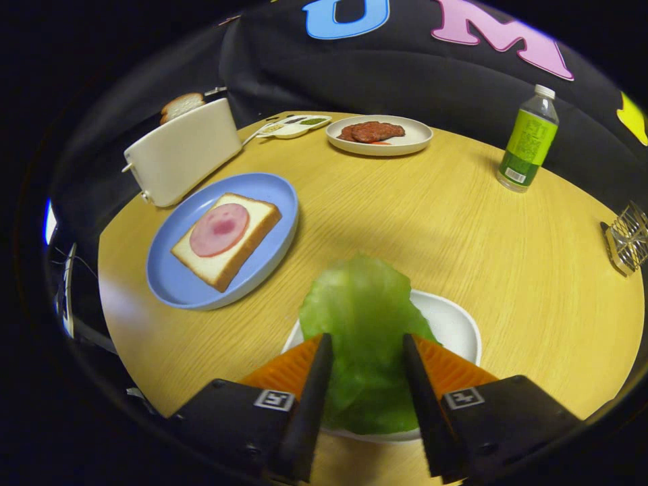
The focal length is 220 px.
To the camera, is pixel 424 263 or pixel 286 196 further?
pixel 286 196

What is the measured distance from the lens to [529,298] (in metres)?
0.137

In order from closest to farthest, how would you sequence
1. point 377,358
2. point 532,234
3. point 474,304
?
point 377,358 → point 474,304 → point 532,234

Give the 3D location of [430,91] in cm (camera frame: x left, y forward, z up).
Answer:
(-23.5, 38.4, 45.1)

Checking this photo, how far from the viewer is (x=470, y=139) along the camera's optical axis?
1.252 ft

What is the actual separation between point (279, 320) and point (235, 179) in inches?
8.89

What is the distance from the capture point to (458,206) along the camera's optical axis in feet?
0.766

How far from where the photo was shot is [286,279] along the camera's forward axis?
205 millimetres

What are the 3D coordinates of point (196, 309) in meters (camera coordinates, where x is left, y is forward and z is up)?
(0.121, 0.169, -0.065)

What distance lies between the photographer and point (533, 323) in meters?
0.119

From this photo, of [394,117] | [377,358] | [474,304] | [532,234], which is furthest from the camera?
[394,117]

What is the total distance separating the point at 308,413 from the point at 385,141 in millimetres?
447

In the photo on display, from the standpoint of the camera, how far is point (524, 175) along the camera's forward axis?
0.211m

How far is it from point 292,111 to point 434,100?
56.2 cm

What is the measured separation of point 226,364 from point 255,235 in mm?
148

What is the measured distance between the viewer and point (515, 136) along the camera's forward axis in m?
0.185

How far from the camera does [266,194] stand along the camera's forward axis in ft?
0.919

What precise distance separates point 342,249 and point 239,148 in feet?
1.225

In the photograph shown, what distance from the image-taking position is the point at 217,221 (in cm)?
23.8

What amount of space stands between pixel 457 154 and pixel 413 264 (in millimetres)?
305

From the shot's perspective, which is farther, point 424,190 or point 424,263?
point 424,190

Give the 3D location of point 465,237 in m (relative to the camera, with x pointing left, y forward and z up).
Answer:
(-0.149, 0.201, 0.009)

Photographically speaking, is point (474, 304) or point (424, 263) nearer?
point (474, 304)
